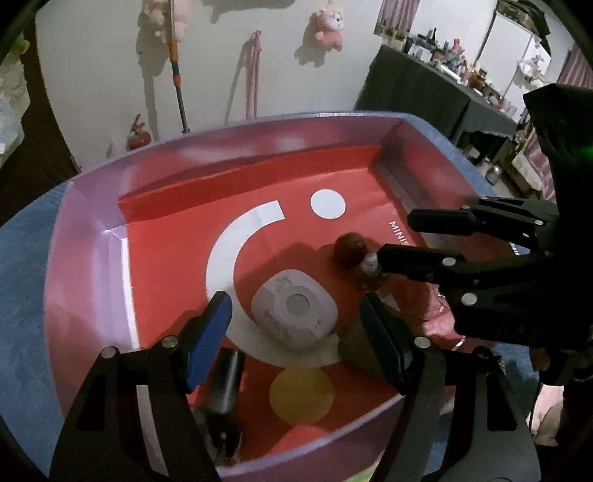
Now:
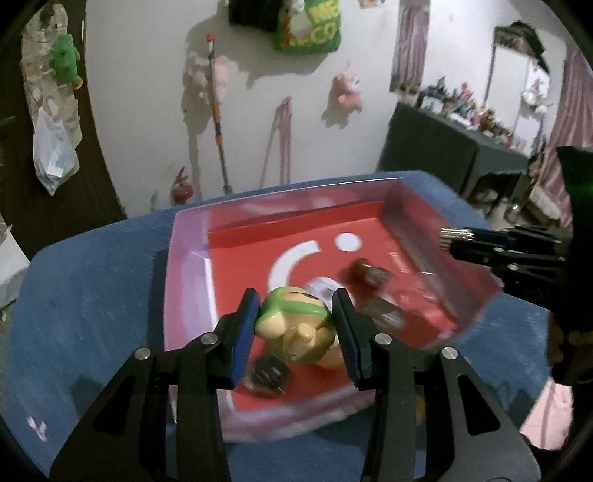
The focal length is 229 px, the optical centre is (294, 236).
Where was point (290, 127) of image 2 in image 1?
[258, 63]
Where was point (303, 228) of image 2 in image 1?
[262, 183]
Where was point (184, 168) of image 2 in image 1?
[139, 115]
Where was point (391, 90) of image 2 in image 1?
[376, 32]
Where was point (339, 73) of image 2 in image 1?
[318, 9]
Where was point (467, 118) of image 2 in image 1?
[457, 72]
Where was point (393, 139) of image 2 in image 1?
[373, 82]
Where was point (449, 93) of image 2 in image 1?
[440, 45]
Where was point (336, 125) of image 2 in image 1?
[311, 63]
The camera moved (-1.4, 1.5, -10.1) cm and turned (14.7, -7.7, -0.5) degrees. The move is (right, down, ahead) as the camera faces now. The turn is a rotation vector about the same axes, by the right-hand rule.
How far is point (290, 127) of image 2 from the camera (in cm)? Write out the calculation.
Same point in image 1: (258, 63)
Lens distortion: too large to triangulate
Estimated depth ≈ 118.3 cm
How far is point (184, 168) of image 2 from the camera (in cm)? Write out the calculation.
Same point in image 1: (139, 115)
Lens distortion: too large to triangulate
Estimated depth ≈ 115.0 cm
